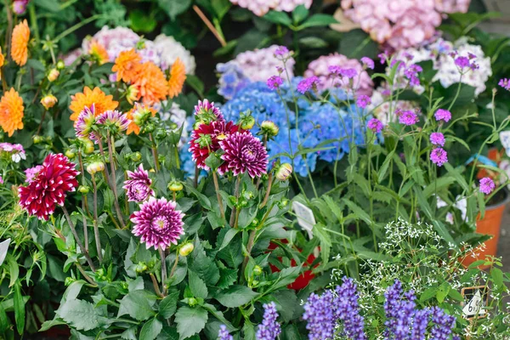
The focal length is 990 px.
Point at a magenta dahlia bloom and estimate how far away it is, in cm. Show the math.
Pixel: (48, 186)
Endpoints: (28, 212), (69, 161)
Size in the image = √((69 − 28)² + (212 − 161)²) = 65 px
True size ≈ 8.6 cm
Distance from the camera = focal length × true size ÷ size in the image = 990 × 8.6 ÷ 65 = 131.0 cm
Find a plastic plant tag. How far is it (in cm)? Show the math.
Pixel: (304, 217)
Endpoints: (295, 201), (313, 236)
Size in the image = √((313 − 295)² + (236 − 201)²) = 39 px
True size ≈ 6.6 cm
Distance from the camera = focal length × true size ÷ size in the image = 990 × 6.6 ÷ 39 = 167.5 cm
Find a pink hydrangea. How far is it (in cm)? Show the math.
Pixel: (339, 81)
Endpoints: (308, 65), (373, 83)
Size in the image = √((373 − 308)² + (83 − 65)²) = 67 px
True size ≈ 14.9 cm
Distance from the camera = focal length × true size ÷ size in the image = 990 × 14.9 ÷ 67 = 220.2 cm
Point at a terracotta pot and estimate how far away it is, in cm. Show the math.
Pixel: (489, 229)
Endpoints: (478, 267), (507, 193)
Size in the image = √((507 − 478)² + (267 − 193)²) = 79 px
True size ≈ 15.3 cm
Distance from the camera = focal length × true size ÷ size in the image = 990 × 15.3 ÷ 79 = 191.7 cm
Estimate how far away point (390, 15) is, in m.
2.22
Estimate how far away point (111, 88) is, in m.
1.83
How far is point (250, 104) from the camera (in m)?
1.91
